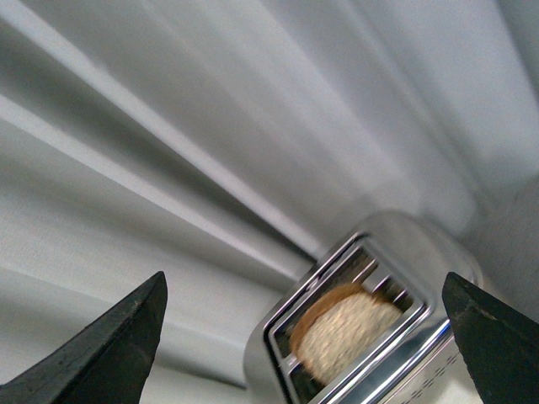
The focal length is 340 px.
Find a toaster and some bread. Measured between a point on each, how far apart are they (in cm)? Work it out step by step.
Toaster: at (379, 337), depth ≈ 28.6 cm
Bread: at (344, 332), depth ≈ 30.3 cm
Offset in the image plane ≈ 2.6 cm
Depth offset = 30.3 - 28.6 = 1.7 cm
Total distance = √(offset in the image plane² + depth offset²) = √(2.6² + 1.7²) = 3.1 cm
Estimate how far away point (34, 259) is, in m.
0.327
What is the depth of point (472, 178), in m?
0.491
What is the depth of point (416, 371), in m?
0.261
